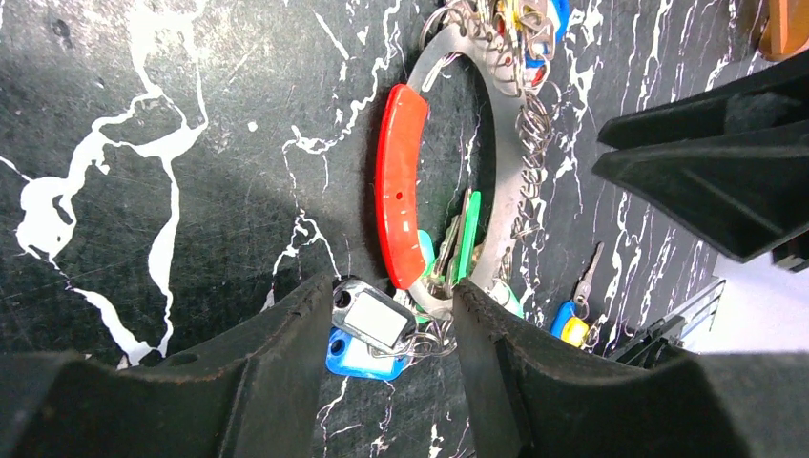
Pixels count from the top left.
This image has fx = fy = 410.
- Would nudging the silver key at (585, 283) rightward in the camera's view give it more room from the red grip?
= yes
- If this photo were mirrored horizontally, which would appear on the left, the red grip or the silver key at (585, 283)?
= the silver key
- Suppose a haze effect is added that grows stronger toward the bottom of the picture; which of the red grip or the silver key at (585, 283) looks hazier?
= the silver key
